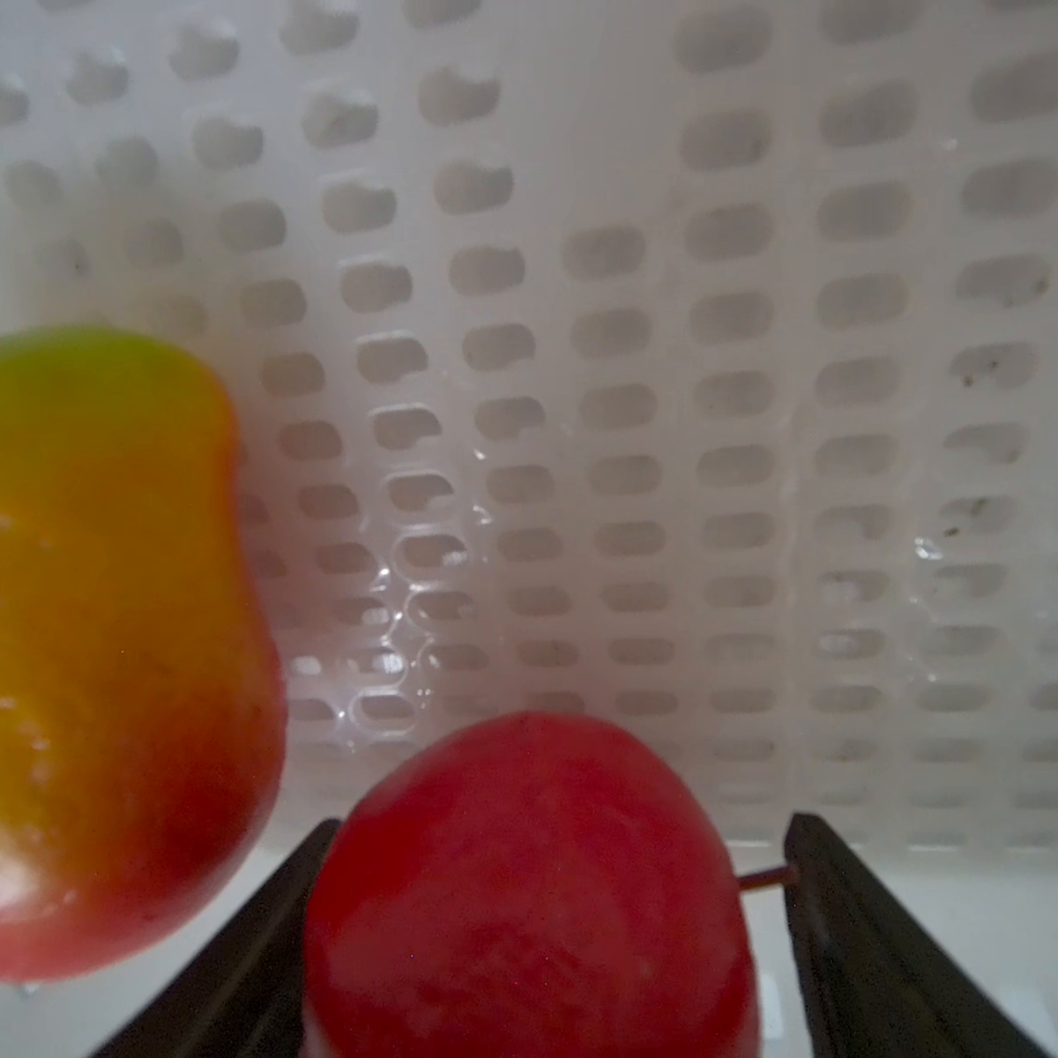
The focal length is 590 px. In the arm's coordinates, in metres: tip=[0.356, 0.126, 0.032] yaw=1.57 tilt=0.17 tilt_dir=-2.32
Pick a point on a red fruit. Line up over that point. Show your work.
Red fruit: pixel (526, 897)
Spot straight below the gripper: (573, 769)
Gap right in the image ≈ -0.001 m
Gap up in the image ≈ 0.022 m (measured parallel to the ground, though from here the point appears below the landing spot)
Image right, in the arm's axes = (cos(yaw), sin(yaw)) = (cos(1.57), sin(1.57)) = (0.001, 1.000)
Image up, in the arm's axes = (-sin(yaw), cos(yaw)) = (-1.000, 0.001)
Move = gap right × image right + gap up × image up = -0.001 × (0.001, 1.000) + 0.022 × (-1.000, 0.001) = (-0.022, -0.001) m
Target = tip + move = (0.356, 0.126) + (-0.022, -0.001) = (0.334, 0.125) m
Length of the move = √((-0.022)² + (-0.001)²) = 0.022 m
Lined up already (within 0.02 m)? 0.022 ≥ 0.02, so no
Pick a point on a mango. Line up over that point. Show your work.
Mango: pixel (12, 651)
Spot straight below the gripper: (573, 769)
Gap right in the image ≈ -0.055 m
Gap up in the image ≈ 0.046 m
Image right, in the arm's axes = (cos(yaw), sin(yaw)) = (cos(1.57), sin(1.57)) = (0.001, 1.000)
Image up, in the arm's axes = (-sin(yaw), cos(yaw)) = (-1.000, 0.001)
Move = gap right × image right + gap up × image up = -0.055 × (0.001, 1.000) + 0.046 × (-1.000, 0.001) = (-0.046, -0.055) m
Target = tip + move = (0.356, 0.126) + (-0.046, -0.055) = (0.310, 0.071) m
Length of the move = √((-0.046)² + (-0.055)²) = 0.072 m
Lined up already (within 0.02 m)? 0.072 ≥ 0.02, so no
